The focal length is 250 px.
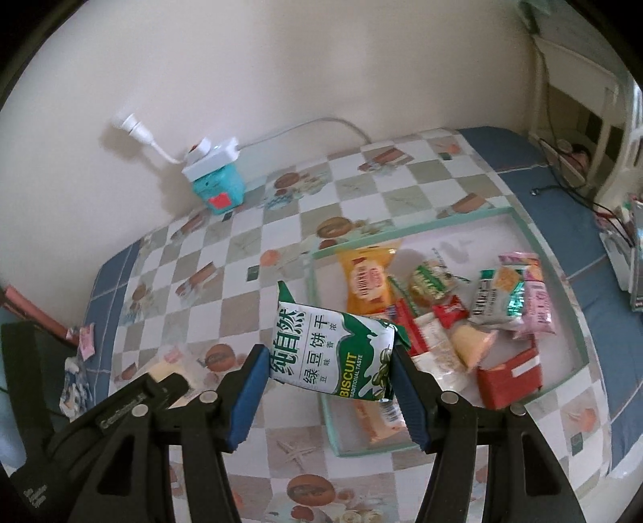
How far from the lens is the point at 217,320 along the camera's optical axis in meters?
0.328

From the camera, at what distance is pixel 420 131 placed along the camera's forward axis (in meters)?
0.424

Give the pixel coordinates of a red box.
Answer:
(510, 371)

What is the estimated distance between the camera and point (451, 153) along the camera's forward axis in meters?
0.372

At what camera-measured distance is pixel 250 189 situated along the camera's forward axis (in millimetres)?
468

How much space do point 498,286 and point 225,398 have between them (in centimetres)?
24.9

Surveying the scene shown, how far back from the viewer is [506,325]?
0.188 meters

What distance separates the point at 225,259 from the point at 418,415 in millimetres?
380

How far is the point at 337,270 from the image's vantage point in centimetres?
30.8

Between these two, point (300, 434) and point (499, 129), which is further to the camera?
point (499, 129)

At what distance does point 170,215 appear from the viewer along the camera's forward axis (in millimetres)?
507

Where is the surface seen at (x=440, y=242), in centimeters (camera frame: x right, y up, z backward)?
(14.7, 5.3, -29.1)

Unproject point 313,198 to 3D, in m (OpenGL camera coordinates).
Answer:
(-0.021, 0.141, -0.396)

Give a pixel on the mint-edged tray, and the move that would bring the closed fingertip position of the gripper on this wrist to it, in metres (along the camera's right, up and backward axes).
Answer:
[474, 215], offset (0.191, 0.125, -0.140)

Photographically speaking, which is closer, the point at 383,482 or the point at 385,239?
the point at 383,482

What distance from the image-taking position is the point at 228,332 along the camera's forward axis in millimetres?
313

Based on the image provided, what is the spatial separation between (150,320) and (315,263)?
328 mm

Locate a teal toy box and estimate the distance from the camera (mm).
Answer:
(219,191), 403 mm

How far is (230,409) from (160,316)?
40.0 cm

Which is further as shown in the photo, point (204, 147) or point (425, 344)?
point (204, 147)
